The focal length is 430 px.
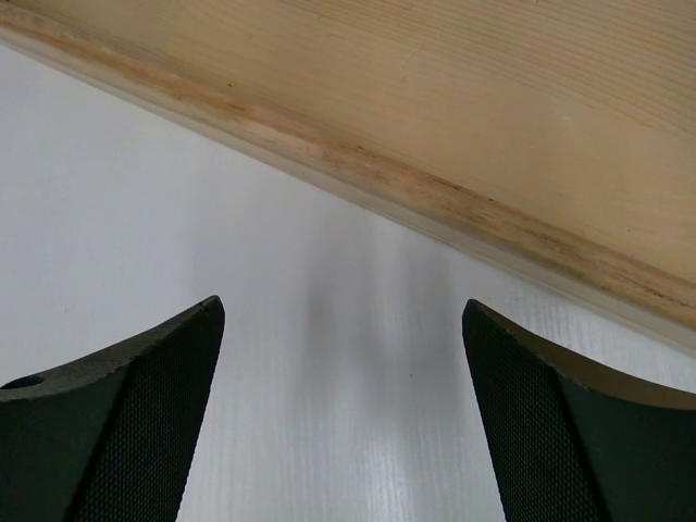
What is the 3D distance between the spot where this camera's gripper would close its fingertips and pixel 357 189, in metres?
0.077

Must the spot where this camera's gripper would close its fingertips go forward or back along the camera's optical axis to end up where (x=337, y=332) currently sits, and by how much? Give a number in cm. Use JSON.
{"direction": "forward", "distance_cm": 8.4}

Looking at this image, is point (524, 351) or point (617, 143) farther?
point (617, 143)

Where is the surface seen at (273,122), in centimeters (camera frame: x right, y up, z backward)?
(-3.7, 6.7, -20.6)

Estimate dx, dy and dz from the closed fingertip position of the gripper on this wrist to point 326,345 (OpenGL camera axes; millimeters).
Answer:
(-10, -28, -84)

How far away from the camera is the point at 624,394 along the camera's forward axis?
0.234 feet

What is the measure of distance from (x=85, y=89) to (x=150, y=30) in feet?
0.207

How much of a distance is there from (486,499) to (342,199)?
17.2 cm

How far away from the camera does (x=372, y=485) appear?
0.216 metres

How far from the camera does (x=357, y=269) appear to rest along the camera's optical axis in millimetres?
237

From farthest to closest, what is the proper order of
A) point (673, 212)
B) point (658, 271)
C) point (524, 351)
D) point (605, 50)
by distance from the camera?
point (605, 50), point (673, 212), point (658, 271), point (524, 351)

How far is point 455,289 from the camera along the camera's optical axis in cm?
22.5

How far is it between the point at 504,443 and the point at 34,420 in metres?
0.103

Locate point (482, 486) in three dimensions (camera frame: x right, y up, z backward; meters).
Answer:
(0.065, -0.110, -0.206)

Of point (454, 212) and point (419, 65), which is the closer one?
point (454, 212)

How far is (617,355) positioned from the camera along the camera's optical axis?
20.4 cm

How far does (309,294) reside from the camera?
24.0 cm

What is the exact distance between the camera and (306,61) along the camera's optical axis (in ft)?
0.859

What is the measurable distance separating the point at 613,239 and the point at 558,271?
6.1 centimetres

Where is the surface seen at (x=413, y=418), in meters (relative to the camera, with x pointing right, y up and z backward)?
(0.033, -0.081, -0.217)

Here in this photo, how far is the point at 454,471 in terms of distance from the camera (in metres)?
0.209

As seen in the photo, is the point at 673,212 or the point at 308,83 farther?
the point at 308,83

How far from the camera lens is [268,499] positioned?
22.4cm

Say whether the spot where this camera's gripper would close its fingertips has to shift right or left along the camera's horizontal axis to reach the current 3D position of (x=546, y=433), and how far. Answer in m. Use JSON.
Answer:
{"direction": "right", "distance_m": 0.044}

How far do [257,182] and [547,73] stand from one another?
0.175 meters

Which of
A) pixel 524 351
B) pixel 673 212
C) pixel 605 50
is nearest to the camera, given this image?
pixel 524 351

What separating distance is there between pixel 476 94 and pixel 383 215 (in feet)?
0.282
